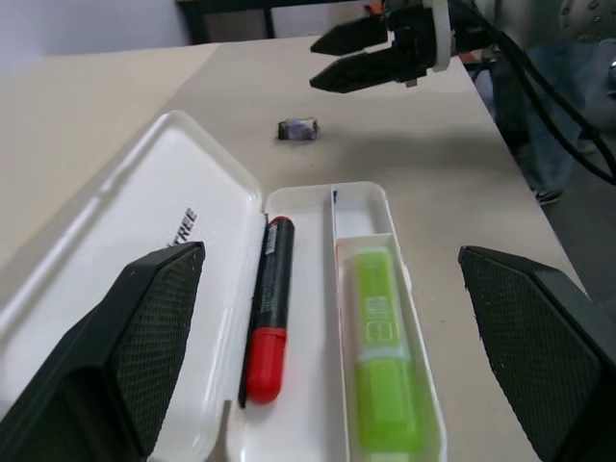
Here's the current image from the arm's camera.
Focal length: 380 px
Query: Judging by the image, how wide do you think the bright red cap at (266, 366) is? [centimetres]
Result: about 1.5 centimetres
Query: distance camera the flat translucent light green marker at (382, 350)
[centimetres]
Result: about 17.2 centimetres
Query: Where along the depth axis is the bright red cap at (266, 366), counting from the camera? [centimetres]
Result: about 17.2 centimetres
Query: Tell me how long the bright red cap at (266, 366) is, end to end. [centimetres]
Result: about 3.4 centimetres
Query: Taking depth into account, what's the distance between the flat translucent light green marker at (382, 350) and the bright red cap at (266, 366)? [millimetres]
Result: about 53 millimetres
